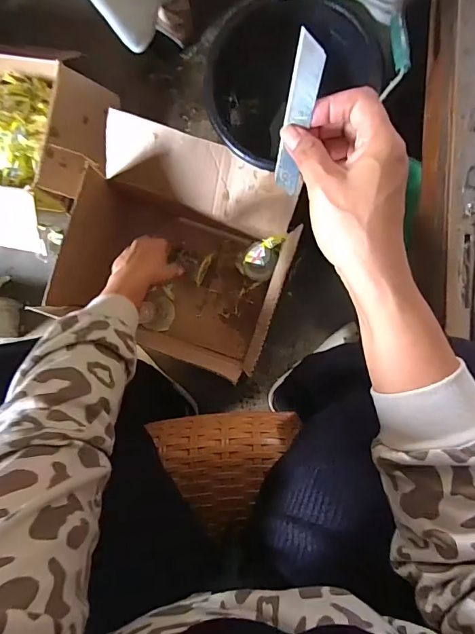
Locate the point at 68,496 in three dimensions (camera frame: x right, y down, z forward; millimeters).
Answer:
(-109, 116, 268)

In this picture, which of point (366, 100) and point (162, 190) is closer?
point (366, 100)

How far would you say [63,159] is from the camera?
0.756 m

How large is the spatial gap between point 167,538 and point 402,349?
562 millimetres

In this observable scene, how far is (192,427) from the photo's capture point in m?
0.529

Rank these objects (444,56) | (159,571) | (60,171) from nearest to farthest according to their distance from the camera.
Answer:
(444,56)
(159,571)
(60,171)

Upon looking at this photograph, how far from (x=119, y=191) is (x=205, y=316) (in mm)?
280

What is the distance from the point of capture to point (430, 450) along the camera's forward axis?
26.6cm

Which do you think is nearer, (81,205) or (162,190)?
(81,205)

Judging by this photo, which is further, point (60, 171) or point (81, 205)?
point (60, 171)

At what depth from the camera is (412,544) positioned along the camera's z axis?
30.9cm

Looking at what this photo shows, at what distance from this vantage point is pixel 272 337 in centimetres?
82.7

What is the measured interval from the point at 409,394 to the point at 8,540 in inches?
9.83

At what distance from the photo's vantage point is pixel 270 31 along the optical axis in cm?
69.4

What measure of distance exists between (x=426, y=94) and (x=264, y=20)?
0.292 m

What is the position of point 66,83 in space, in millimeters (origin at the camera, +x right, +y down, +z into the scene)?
(-302, -414, 734)

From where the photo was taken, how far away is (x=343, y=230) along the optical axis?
259mm

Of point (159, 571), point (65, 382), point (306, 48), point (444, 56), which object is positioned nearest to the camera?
point (306, 48)

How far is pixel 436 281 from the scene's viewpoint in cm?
54.1

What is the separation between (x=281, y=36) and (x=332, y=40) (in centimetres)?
8.6

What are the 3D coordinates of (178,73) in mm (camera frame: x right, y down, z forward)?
(-118, -489, 833)

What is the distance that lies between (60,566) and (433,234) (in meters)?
0.548

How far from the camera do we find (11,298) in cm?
83.6
